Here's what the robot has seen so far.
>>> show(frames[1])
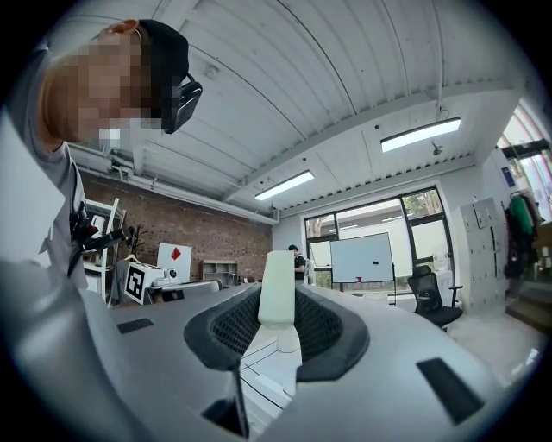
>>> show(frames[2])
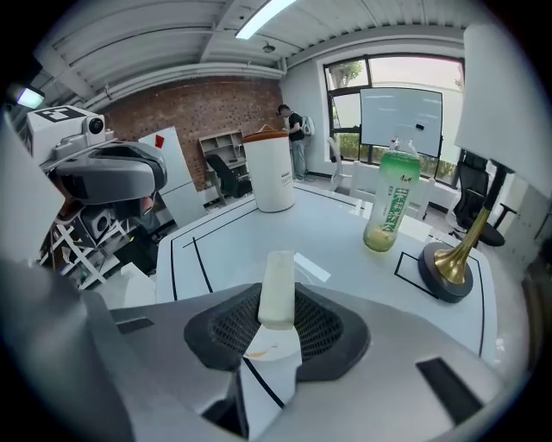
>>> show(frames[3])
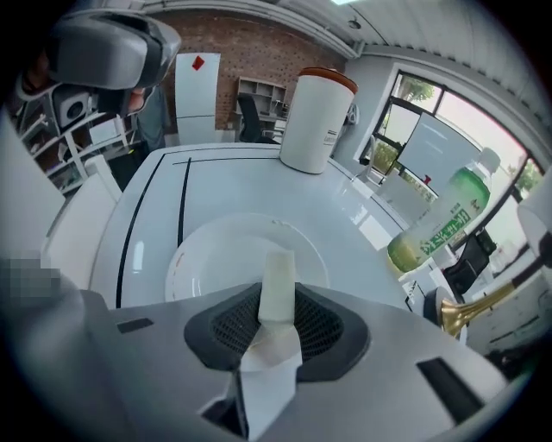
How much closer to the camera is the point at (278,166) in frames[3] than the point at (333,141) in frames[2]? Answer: 7.9 feet
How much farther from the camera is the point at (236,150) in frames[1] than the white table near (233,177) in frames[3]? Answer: 5.3 feet
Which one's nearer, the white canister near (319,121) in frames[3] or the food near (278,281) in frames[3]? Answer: the food
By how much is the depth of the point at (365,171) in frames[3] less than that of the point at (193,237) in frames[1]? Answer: 4.8 feet
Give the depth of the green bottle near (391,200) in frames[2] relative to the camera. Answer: 0.5 feet
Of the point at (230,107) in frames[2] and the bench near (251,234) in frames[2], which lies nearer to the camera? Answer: the bench near (251,234) in frames[2]
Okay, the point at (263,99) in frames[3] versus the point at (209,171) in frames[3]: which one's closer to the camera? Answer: the point at (209,171) in frames[3]
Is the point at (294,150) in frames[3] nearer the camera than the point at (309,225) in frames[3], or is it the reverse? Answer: the point at (309,225) in frames[3]
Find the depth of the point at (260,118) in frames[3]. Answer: 6.1 feet
